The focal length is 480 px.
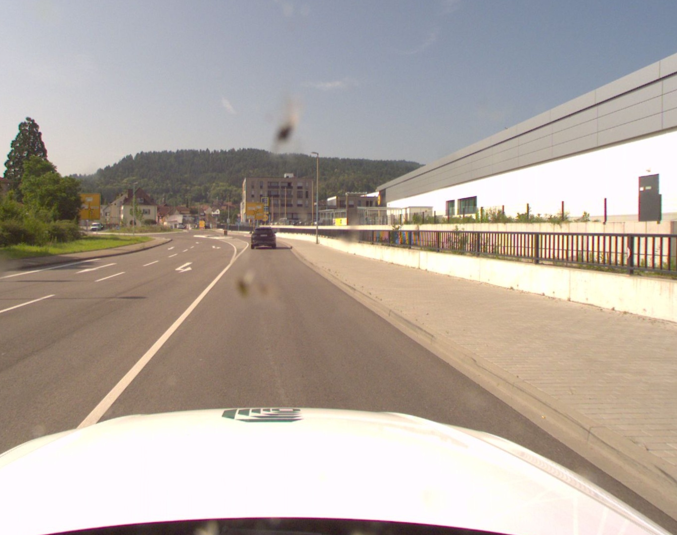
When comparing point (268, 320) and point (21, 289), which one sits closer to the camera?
point (268, 320)

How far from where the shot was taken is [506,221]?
1232 inches

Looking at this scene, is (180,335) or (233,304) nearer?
(180,335)

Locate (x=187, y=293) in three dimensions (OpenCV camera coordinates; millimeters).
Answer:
(-3654, 635, 11047)

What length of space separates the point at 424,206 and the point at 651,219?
1112 inches

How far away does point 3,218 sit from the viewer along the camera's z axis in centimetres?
2949

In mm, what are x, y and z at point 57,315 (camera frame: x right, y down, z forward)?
(-5119, 882, 8021)

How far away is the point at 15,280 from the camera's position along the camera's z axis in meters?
14.0

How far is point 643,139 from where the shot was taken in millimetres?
24289

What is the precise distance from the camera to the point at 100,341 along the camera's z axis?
625 centimetres

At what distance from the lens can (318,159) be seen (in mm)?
42536

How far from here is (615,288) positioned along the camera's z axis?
9.25 m

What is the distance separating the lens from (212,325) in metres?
7.48

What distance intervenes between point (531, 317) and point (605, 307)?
2101 millimetres

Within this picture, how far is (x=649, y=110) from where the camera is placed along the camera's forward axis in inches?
925

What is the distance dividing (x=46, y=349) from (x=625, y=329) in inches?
306

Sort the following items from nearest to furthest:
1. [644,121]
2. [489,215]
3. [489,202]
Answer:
[644,121] < [489,215] < [489,202]

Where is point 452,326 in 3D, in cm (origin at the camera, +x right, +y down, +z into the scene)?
(152, 80, 732)

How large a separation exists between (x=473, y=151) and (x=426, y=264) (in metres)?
29.1

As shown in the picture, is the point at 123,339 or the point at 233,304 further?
the point at 233,304

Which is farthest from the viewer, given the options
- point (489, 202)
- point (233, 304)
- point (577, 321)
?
point (489, 202)

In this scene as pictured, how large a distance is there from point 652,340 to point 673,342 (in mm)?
217

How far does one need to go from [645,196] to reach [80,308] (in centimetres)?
2454
